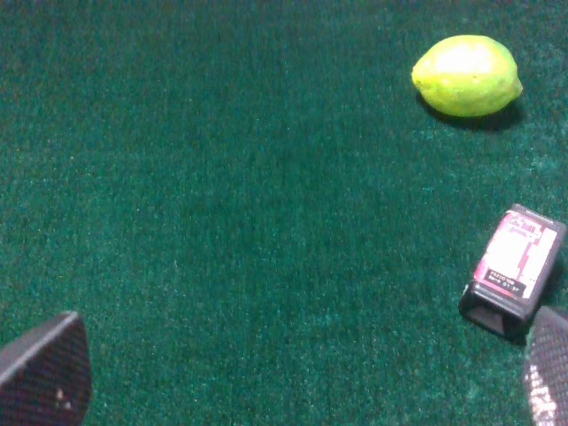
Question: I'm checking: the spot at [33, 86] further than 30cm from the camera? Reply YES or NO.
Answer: YES

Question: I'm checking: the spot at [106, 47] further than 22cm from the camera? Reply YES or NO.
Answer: YES

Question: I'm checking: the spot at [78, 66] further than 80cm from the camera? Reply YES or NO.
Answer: NO

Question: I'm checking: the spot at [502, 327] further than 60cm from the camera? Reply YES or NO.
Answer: NO

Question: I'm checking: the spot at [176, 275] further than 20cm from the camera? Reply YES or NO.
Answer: YES

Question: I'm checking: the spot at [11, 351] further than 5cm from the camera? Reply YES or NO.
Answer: YES

